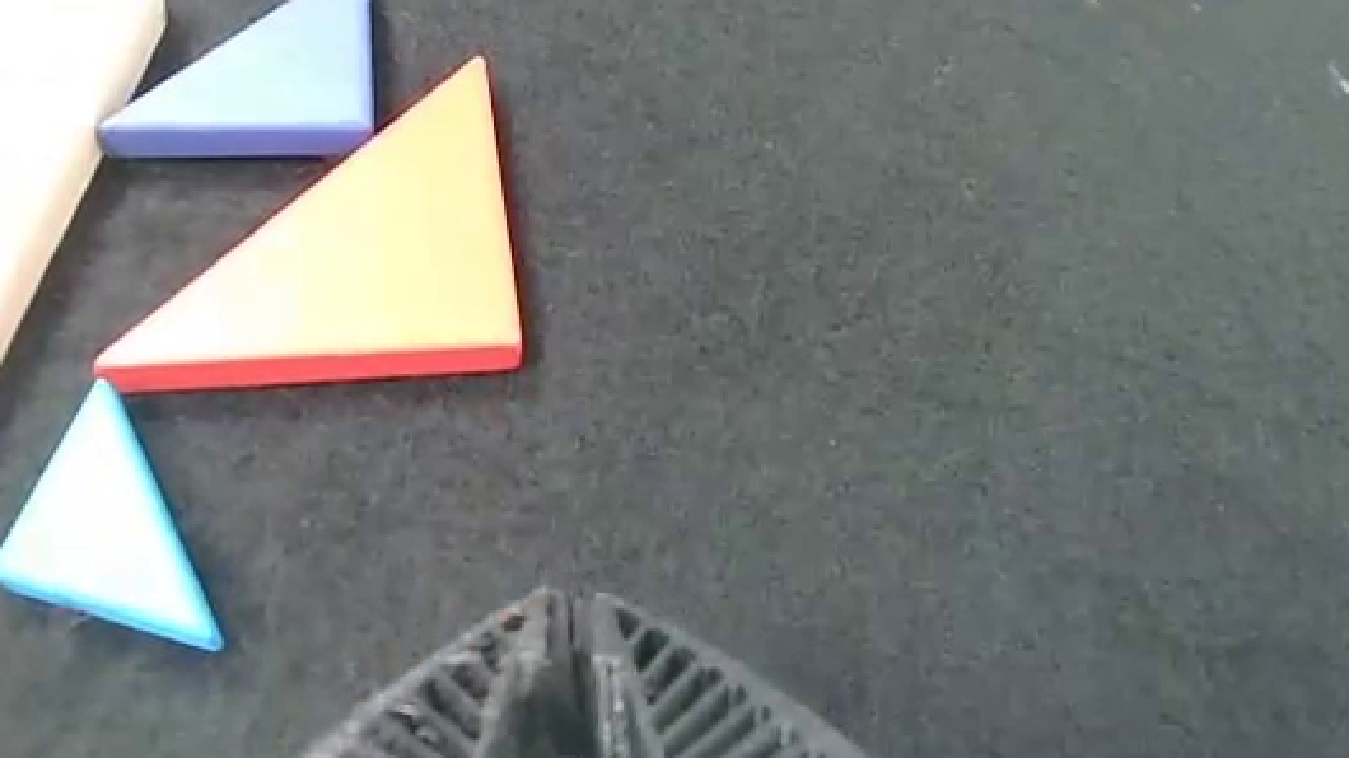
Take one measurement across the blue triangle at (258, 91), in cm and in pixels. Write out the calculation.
True size ≈ 2.5 cm
Edge pixels: (225, 41), (299, 154)
Apparent size = √((299 − 225)² + (154 − 41)²) = 135 px
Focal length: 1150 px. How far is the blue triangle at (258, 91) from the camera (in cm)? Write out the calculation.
Distance from the camera = focal length × true size ÷ apparent size = 1150 × 2.5 ÷ 135 = 21.3 cm
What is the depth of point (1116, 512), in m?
0.20
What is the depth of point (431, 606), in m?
0.18
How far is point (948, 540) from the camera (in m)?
0.20
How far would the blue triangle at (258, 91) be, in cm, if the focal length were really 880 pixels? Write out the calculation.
Distance from the camera = focal length × true size ÷ apparent size = 880 × 2.5 ÷ 135 = 16.3 cm
